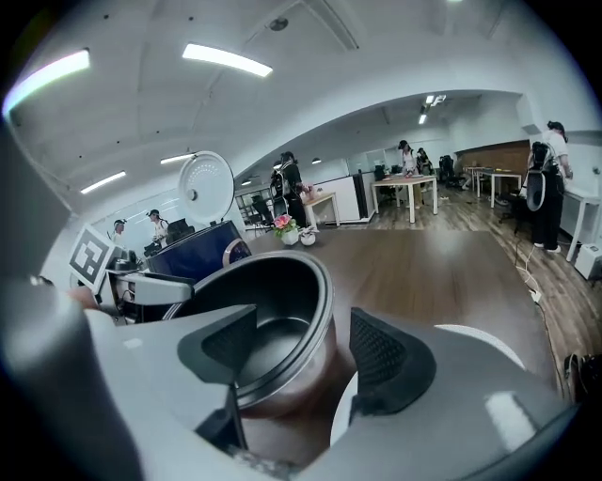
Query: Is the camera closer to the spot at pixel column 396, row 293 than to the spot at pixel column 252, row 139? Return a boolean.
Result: True
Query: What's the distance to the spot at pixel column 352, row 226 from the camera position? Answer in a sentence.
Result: From the viewpoint of this photo, the spot at pixel column 352, row 226 is 2.75 m away.
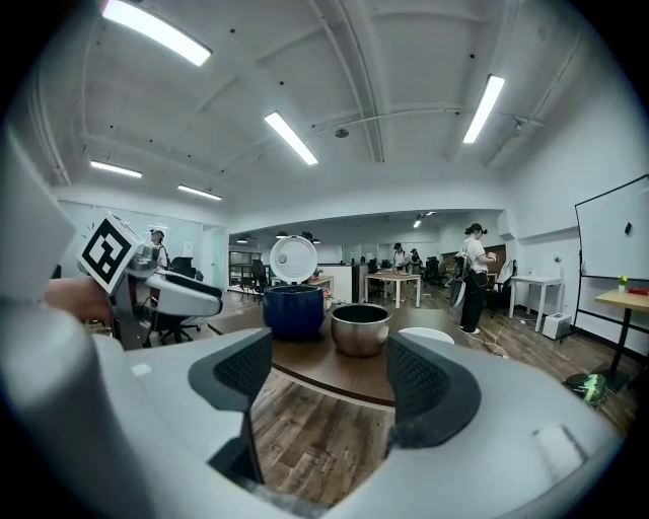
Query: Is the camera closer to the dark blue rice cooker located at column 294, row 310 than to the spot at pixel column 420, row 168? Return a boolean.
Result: True
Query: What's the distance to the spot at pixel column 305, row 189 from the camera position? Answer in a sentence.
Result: From the viewpoint of this photo, the spot at pixel column 305, row 189 is 3.83 m away.
